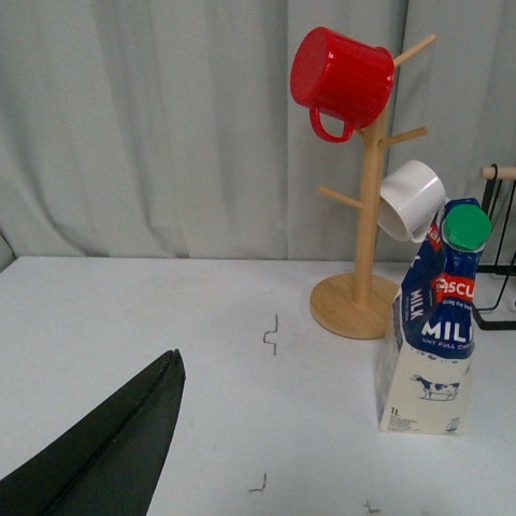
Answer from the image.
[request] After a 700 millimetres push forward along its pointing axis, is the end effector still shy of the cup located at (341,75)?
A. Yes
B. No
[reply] B.
